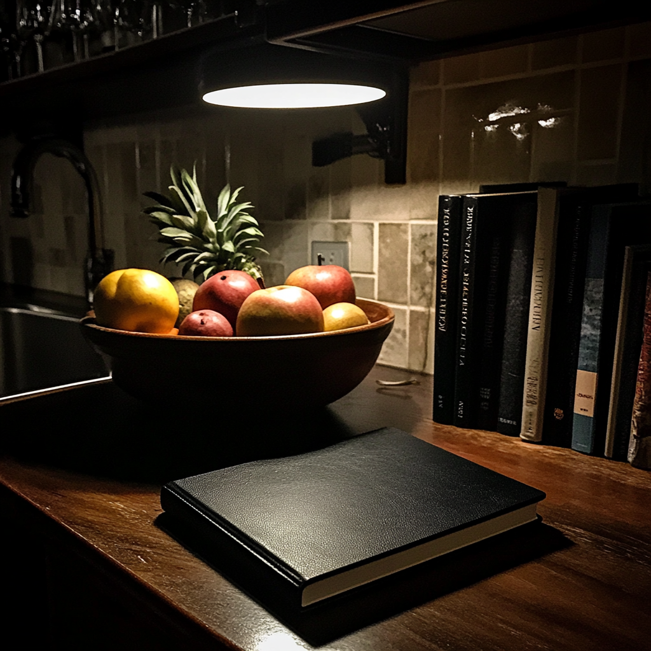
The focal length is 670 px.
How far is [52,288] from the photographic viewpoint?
2137mm

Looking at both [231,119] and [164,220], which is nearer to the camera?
[164,220]

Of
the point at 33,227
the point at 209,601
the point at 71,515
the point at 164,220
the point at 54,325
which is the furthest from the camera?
the point at 33,227

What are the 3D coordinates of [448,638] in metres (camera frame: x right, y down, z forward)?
(0.08, 0.22, 0.46)

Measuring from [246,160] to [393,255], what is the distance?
45 centimetres

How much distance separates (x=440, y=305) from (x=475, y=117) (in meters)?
0.35

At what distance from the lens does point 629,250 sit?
0.74 metres

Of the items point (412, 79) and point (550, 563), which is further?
point (412, 79)

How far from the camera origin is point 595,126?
926mm

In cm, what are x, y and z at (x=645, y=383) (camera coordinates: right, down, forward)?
(35, 6, 74)

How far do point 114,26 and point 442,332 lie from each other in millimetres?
983

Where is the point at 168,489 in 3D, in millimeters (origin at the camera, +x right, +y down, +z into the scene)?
(-146, 153, 623)

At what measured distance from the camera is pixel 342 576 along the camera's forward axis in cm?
49

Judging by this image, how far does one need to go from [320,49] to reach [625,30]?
0.41 metres

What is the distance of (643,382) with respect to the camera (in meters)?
0.74

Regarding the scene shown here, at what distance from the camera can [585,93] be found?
3.05 ft

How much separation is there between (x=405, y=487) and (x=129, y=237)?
1.40m

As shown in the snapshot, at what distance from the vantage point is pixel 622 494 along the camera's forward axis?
27.4 inches

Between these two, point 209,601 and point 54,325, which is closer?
point 209,601

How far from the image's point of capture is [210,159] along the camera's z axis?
5.08 feet

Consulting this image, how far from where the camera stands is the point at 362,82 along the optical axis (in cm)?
89

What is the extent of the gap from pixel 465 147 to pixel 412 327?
325mm

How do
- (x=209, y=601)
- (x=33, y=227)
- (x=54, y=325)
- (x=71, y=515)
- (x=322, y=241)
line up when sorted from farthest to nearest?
(x=33, y=227) → (x=54, y=325) → (x=322, y=241) → (x=71, y=515) → (x=209, y=601)
